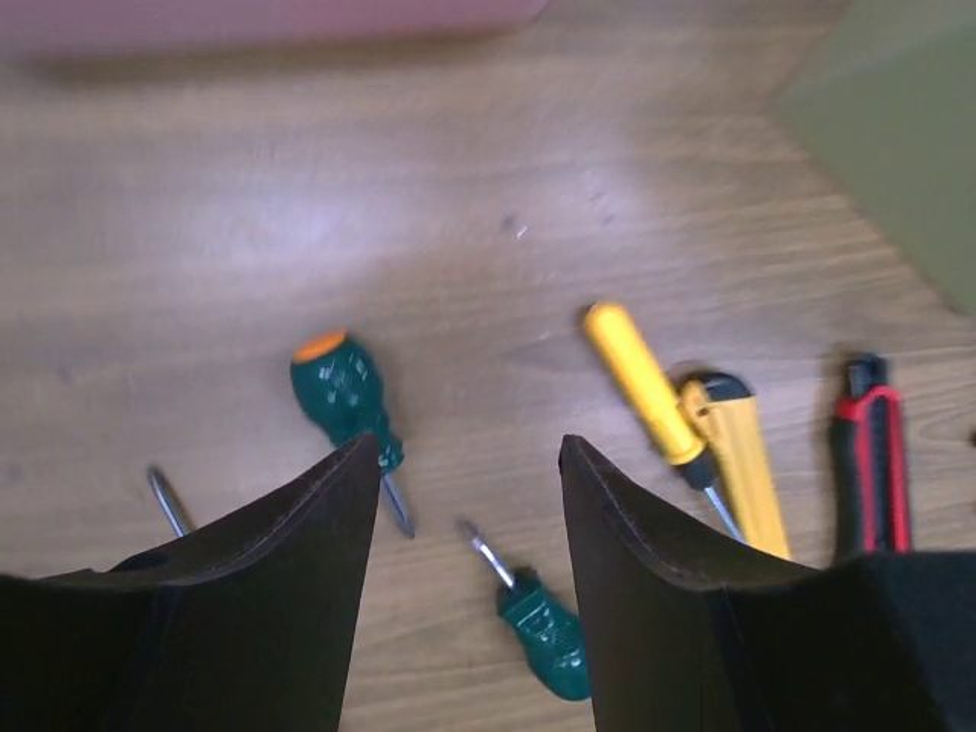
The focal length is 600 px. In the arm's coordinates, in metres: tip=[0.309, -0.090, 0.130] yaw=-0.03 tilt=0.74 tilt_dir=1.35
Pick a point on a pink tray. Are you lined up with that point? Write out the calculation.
Pink tray: at (35, 26)
Spot straight below the gripper: (433, 377)
Offset right in the image ≈ -0.125 m
Offset up in the image ≈ 0.121 m
Image right, in the arm's axes = (cos(yaw), sin(yaw)) = (cos(-0.03), sin(-0.03)) = (1.000, -0.030)
Image up, in the arm's axes = (-sin(yaw), cos(yaw)) = (0.030, 1.000)
Move = offset right * image right + offset up * image up = -0.125 * (1.000, -0.030) + 0.121 * (0.030, 1.000) = (-0.121, 0.125) m
Target = tip + move = (0.309, -0.090) + (-0.121, 0.125) = (0.188, 0.035) m
Distance to move = sqrt((-0.121)^2 + 0.125^2) = 0.174 m
Lined up (within 0.02 m)? 0.174 >= 0.02, so no
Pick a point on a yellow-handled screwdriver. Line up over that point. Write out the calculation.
Yellow-handled screwdriver: at (607, 324)
Spot straight below the gripper: (433, 377)
Offset right in the image ≈ 0.073 m
Offset up in the image ≈ 0.024 m
Image right, in the arm's axes = (cos(yaw), sin(yaw)) = (cos(-0.03), sin(-0.03)) = (1.000, -0.030)
Image up, in the arm's axes = (-sin(yaw), cos(yaw)) = (0.030, 1.000)
Move = offset right * image right + offset up * image up = 0.073 * (1.000, -0.030) + 0.024 * (0.030, 1.000) = (0.074, 0.022) m
Target = tip + move = (0.309, -0.090) + (0.074, 0.022) = (0.383, -0.068) m
Distance to move = sqrt(0.074^2 + 0.022^2) = 0.077 m
Lined up before the move (within 0.02 m)? 0.077 >= 0.02, so no
